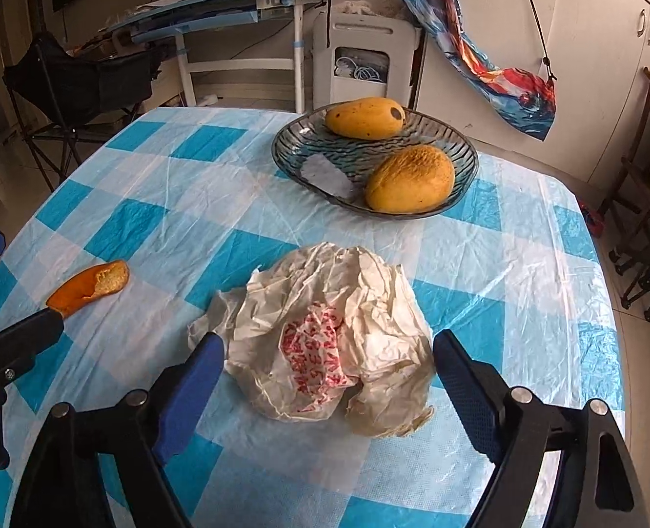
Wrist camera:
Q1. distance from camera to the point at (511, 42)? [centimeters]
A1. approx. 60.5 cm

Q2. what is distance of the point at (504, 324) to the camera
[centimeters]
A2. approx. 13.7 cm

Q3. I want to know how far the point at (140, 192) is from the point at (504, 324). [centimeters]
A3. approx. 26.5 cm

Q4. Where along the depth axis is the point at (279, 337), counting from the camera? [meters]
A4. approx. 0.111 m

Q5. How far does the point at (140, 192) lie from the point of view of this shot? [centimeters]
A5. approx. 20.1 cm

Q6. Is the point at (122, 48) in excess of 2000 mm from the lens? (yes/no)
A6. no

